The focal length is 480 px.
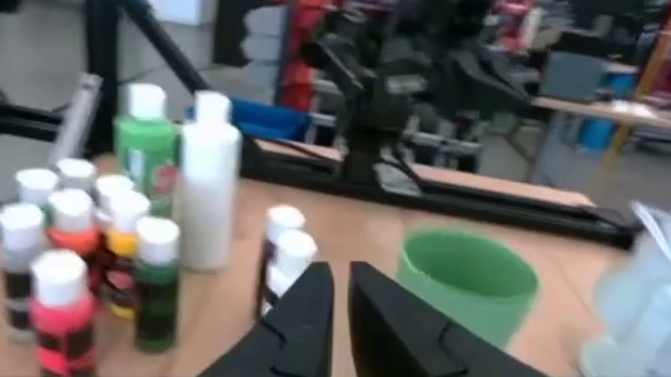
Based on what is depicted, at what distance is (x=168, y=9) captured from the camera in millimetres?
3840

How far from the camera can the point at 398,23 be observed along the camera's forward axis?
20.88 inches

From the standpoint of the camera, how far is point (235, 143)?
0.41 metres

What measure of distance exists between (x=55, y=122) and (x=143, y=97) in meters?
0.40

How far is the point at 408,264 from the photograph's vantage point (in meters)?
0.29

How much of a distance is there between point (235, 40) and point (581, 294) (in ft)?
11.14

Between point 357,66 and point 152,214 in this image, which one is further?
point 357,66

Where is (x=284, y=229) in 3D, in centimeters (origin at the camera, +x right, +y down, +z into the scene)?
(-3.9, 3.1, 36.3)

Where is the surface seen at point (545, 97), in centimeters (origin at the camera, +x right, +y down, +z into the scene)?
(84.4, -36.8, 204.6)

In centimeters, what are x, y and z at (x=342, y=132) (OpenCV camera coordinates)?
(0.7, -7.3, 64.7)

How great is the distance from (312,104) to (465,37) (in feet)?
6.30

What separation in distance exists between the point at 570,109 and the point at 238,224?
1830mm

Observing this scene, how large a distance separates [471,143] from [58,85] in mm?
2501

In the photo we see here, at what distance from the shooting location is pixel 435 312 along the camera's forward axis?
0.08 m

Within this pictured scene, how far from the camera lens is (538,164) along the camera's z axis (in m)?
2.44

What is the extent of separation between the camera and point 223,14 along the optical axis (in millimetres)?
3526

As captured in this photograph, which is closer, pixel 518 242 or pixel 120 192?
pixel 120 192

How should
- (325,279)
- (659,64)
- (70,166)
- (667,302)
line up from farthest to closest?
(659,64) > (70,166) > (667,302) > (325,279)

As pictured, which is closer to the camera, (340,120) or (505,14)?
(340,120)

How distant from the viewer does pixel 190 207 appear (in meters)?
0.42

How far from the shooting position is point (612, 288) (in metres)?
0.40

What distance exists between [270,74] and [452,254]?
7.464 ft

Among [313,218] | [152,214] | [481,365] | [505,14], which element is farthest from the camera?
[505,14]
